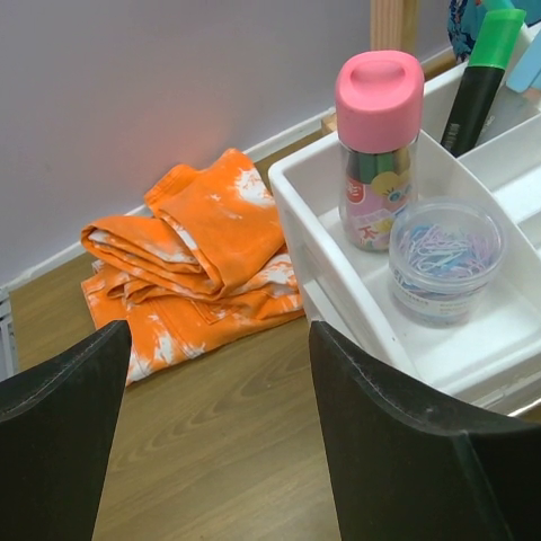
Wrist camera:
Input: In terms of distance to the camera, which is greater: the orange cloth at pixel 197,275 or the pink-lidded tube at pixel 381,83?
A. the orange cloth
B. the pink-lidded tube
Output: A
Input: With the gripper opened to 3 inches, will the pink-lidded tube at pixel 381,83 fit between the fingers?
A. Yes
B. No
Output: A
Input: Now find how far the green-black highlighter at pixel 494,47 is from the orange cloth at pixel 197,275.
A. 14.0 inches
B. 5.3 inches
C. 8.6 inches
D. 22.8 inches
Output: A
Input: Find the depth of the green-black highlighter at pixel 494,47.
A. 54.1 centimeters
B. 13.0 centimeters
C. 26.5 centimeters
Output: C
